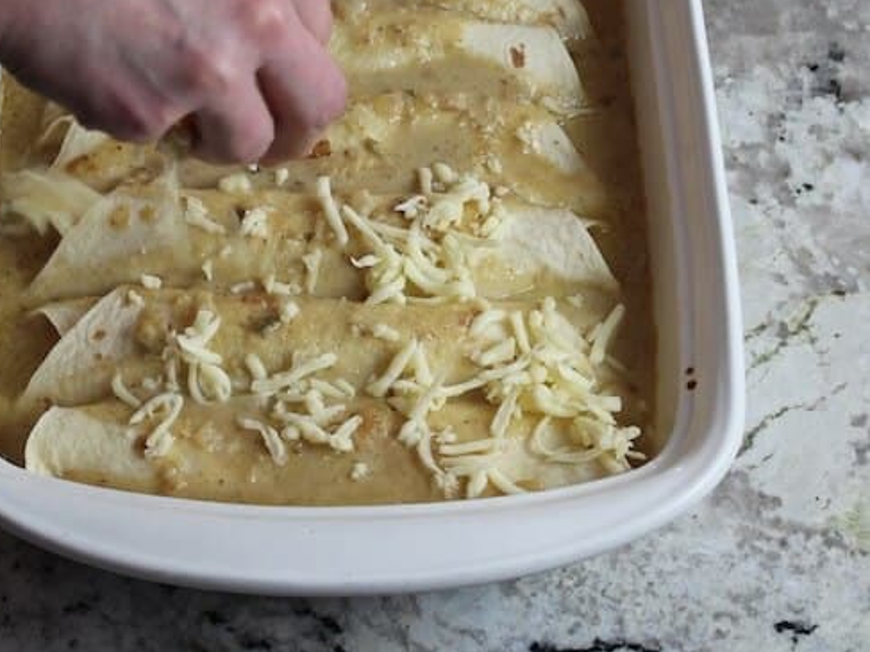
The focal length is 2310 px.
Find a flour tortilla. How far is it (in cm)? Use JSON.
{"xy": [265, 336], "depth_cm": 71.2}
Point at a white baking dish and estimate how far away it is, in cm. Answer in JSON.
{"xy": [660, 75], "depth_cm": 74.7}
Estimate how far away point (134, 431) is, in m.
0.697
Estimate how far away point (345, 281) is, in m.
0.729
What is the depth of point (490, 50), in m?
0.774
